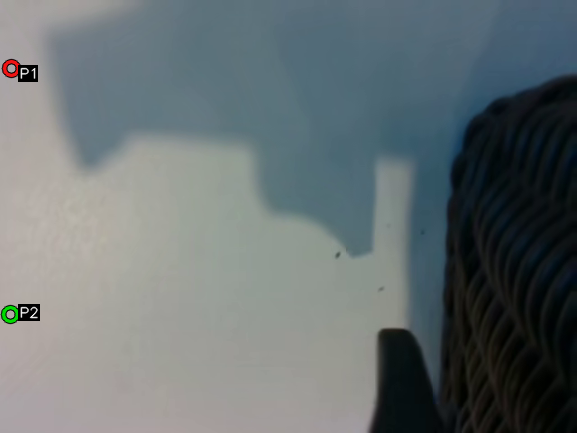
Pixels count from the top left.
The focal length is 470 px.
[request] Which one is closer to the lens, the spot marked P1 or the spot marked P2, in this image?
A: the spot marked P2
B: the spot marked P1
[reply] B
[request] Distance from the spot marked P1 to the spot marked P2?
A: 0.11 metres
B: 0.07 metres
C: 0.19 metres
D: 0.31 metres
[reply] B
